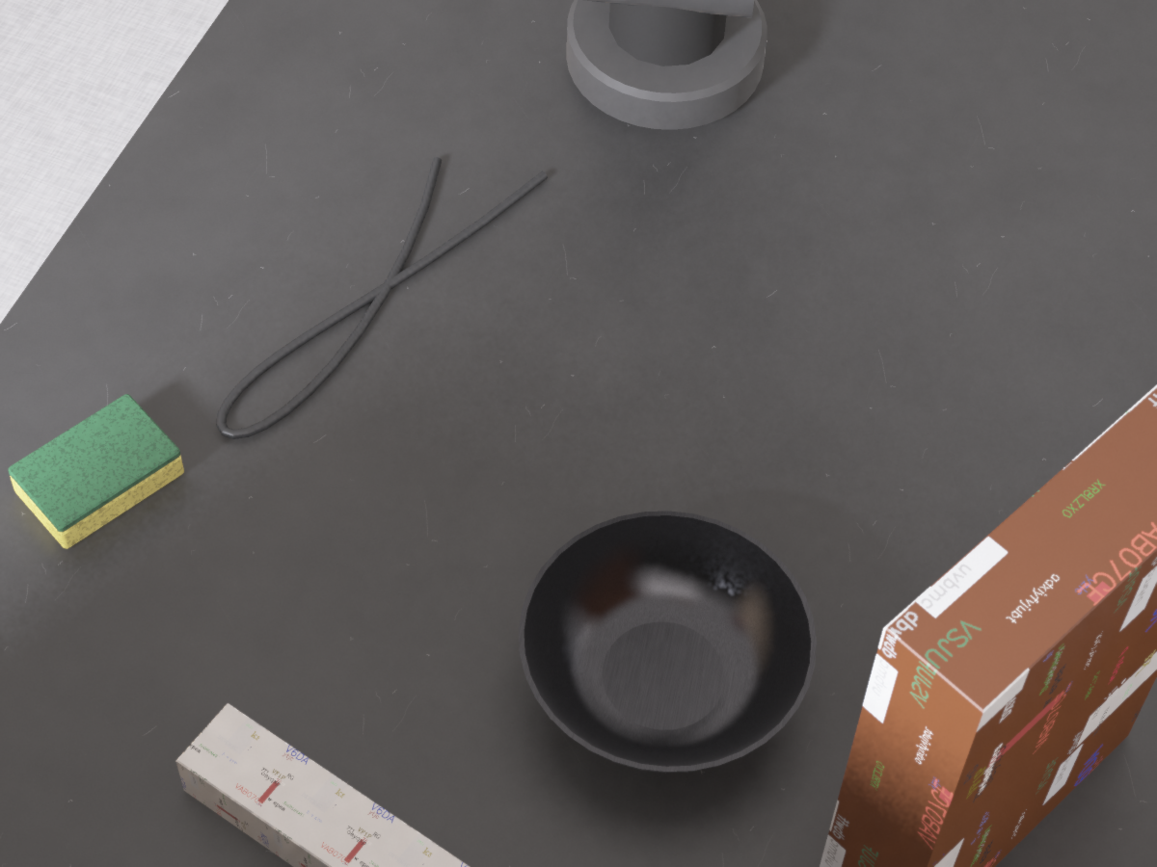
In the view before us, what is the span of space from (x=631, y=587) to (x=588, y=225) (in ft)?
0.921

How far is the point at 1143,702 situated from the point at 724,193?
45.0 cm

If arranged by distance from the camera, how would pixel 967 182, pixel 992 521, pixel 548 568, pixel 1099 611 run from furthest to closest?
pixel 967 182, pixel 992 521, pixel 548 568, pixel 1099 611

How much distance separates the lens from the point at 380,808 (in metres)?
1.198

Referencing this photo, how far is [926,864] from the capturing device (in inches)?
42.61

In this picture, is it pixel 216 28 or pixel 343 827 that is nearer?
pixel 343 827

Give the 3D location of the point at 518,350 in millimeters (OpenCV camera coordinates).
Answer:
(-38, -52, 1417)

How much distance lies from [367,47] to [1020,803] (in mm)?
709

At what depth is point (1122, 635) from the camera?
1070mm

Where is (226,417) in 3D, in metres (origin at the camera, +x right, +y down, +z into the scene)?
(-0.213, -0.010, 1.378)

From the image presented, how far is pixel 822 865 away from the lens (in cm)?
117.7

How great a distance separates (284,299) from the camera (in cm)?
143.5

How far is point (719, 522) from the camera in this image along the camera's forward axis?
1.291 meters

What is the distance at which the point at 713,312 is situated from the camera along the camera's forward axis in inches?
56.58

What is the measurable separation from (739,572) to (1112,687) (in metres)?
0.241

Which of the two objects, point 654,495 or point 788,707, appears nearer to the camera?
point 788,707

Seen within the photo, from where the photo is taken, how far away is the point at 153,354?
1409 millimetres
